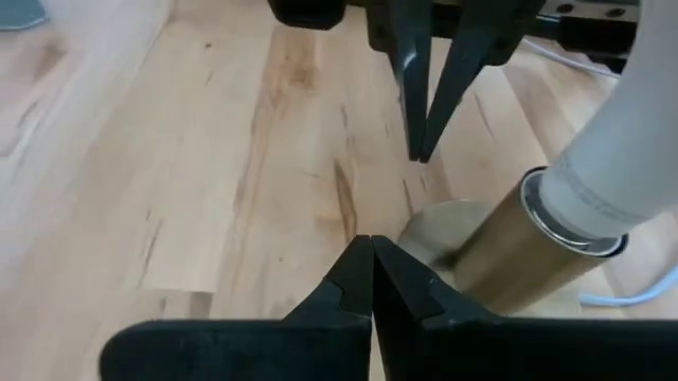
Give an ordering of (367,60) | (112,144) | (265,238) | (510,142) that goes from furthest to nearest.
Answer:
1. (367,60)
2. (510,142)
3. (112,144)
4. (265,238)

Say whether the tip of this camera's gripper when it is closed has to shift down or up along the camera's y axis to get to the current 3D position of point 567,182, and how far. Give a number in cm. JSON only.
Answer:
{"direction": "up", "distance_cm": 2.3}

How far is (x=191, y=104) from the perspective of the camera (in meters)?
0.236

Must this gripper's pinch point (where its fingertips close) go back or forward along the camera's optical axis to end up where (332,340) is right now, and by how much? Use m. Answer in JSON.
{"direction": "back", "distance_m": 0.075}

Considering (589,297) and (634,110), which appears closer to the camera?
(634,110)

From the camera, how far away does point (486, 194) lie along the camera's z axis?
0.229 m

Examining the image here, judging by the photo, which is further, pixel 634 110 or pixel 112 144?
pixel 112 144

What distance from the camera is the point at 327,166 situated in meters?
0.221

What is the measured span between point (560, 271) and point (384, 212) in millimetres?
101

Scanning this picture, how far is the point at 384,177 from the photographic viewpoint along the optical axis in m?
0.224

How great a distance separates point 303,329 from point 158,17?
344mm

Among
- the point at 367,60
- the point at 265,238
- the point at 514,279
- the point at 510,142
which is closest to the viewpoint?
the point at 514,279

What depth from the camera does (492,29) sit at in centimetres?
13.7

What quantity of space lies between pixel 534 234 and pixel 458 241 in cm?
6.5

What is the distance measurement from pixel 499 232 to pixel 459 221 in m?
0.063

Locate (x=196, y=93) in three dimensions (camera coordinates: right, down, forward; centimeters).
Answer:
(-10.3, -7.1, 24.3)

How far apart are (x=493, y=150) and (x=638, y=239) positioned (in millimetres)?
109

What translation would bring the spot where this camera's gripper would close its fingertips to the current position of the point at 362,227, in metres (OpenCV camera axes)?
(0.002, 0.000, 0.088)

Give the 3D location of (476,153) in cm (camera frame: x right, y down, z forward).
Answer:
(9.9, -2.9, 25.3)

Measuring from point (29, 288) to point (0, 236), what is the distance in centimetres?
3.4

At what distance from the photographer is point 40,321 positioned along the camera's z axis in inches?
5.63

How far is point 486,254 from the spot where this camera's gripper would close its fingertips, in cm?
6.3

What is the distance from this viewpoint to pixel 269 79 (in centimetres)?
26.5

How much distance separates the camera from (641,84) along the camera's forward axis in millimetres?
85

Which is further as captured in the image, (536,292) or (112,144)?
(112,144)

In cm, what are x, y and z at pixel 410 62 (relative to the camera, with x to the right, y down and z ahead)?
(2.9, -5.5, 14.3)

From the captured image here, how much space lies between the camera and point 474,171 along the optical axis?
0.241 meters
